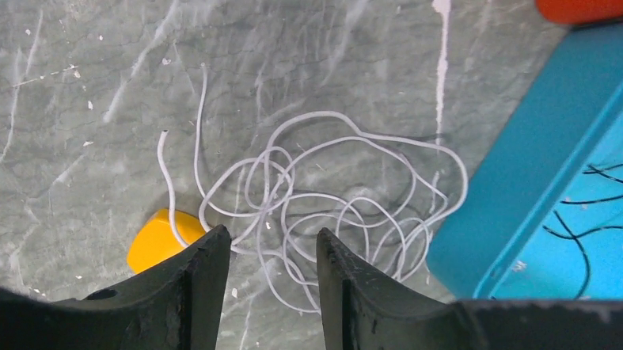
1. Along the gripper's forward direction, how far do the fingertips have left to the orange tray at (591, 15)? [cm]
11
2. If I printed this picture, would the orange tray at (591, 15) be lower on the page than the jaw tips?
no
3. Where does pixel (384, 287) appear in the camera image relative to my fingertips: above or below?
below
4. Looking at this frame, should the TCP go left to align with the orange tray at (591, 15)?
no
